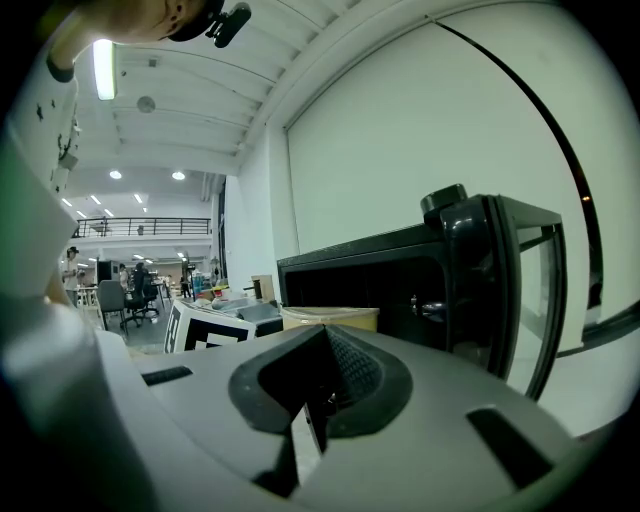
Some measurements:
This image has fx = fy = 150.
| the point at [293, 225] camera distance | 4.3ft |
| estimated depth of the point at [454, 307] | 0.3ft |
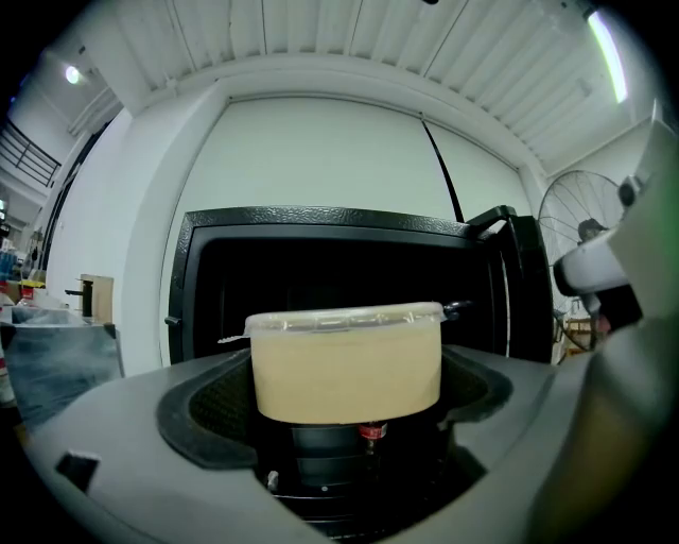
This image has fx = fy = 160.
| the point at [228, 175] camera distance | 2.3ft |
| estimated depth of the point at [267, 220] | 0.4ft |
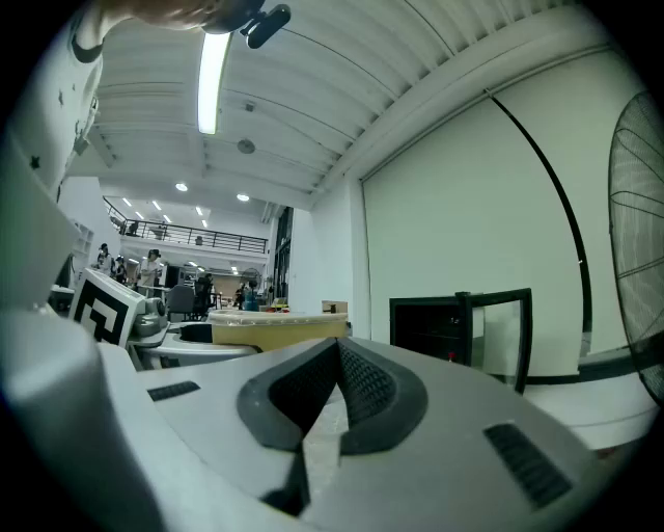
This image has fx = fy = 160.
| the point at [435, 249] camera distance | 3.6ft |
| estimated depth of the point at [277, 163] | 6.8ft |
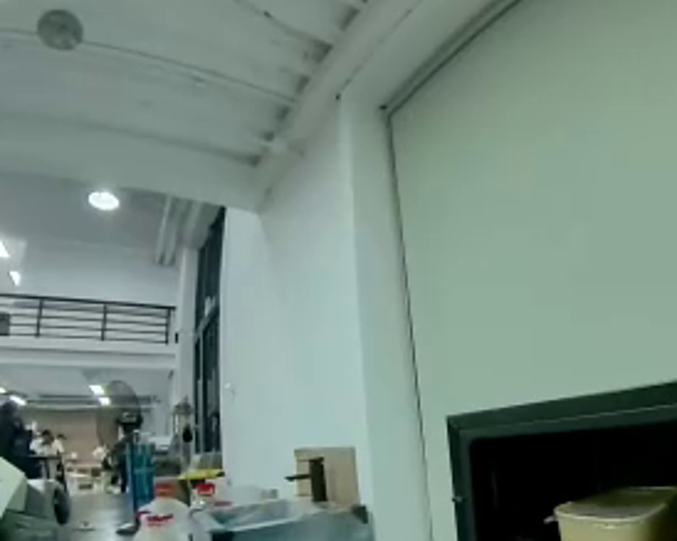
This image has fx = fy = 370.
| the point at [275, 337] camera distance | 7.0ft |
| estimated depth of the point at [352, 317] | 4.6ft |
